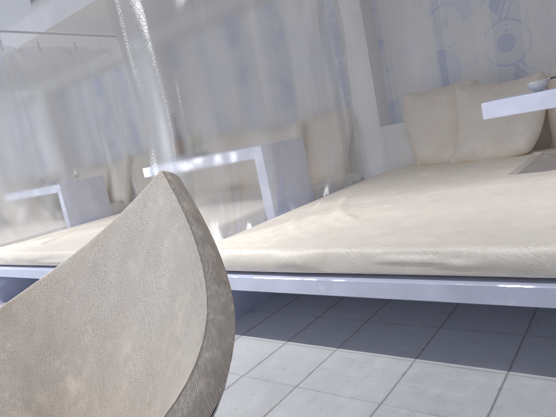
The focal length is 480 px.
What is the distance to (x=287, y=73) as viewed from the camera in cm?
275

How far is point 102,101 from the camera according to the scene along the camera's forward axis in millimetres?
4322

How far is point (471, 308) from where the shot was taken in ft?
6.04

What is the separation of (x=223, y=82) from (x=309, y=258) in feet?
3.76

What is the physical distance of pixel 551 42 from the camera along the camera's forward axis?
9.57ft

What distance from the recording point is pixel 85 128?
4.16m

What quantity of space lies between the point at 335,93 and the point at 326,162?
0.45 meters

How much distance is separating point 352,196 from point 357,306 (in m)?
0.62

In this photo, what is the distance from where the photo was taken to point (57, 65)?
400 centimetres

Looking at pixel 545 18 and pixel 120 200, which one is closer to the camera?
pixel 545 18

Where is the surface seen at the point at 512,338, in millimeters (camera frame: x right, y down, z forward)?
(756, 420, 1555)

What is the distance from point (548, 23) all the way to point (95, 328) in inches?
121

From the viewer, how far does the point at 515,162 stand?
2.55 m

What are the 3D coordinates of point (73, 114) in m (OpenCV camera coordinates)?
(-1.73, -0.80, 4.07)

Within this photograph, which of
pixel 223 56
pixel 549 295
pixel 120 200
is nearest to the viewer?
pixel 549 295

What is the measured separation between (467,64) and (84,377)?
3.08m

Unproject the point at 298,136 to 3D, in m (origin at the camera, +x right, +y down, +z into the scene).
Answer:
(0.12, -0.42, 2.82)

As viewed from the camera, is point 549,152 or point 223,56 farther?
point 549,152

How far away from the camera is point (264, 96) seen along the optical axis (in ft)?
8.23

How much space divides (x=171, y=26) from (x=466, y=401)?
72.3 inches

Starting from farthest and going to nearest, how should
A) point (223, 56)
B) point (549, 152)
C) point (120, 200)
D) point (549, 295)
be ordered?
point (120, 200) → point (549, 152) → point (223, 56) → point (549, 295)

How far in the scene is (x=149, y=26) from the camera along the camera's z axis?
77.2 inches
